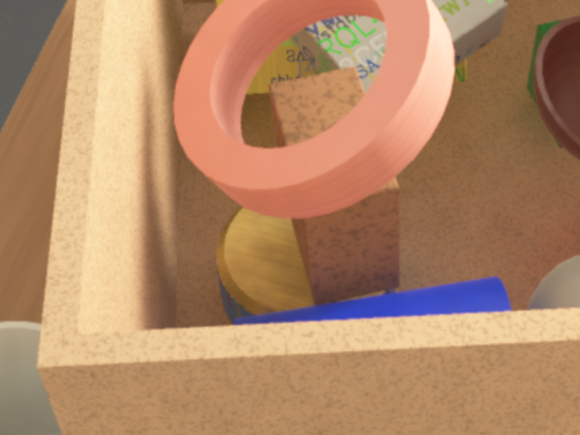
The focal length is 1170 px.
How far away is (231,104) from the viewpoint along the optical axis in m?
0.477

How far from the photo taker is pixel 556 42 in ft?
1.746

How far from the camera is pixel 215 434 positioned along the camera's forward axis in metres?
0.326

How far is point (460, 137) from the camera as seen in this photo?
2.078 ft

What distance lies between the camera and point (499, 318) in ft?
0.986

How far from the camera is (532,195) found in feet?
1.989

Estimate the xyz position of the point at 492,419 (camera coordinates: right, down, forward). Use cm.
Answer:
(5.6, 5.6, 32.6)

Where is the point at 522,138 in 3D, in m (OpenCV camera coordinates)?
(0.125, -0.042, 0.631)

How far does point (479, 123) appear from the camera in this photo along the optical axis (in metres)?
0.639

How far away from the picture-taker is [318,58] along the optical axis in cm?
55.1

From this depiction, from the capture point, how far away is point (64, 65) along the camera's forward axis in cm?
68.3

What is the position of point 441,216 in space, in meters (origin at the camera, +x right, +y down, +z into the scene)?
(0.077, 0.000, 0.599)
